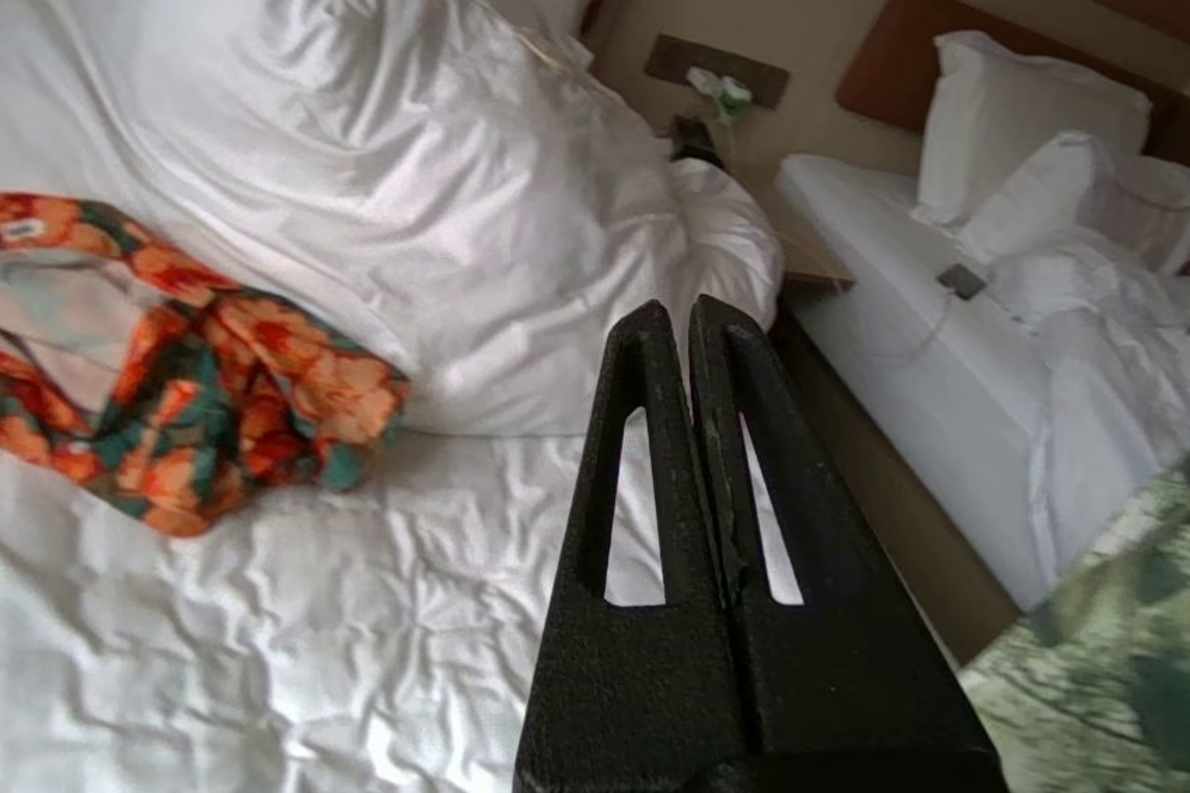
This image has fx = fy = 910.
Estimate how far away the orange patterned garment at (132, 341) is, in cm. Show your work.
Real span ≈ 20.9 cm
Edges: (64, 474), (179, 251)
Span in the image = √((179 - 64)² + (474 - 251)²) = 251 px
Distance = focal length × real span / span in the image = 910 × 20.9 / 251 = 75.8 cm
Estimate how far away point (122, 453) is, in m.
0.72
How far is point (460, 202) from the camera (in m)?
0.85
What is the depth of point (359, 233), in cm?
83.4
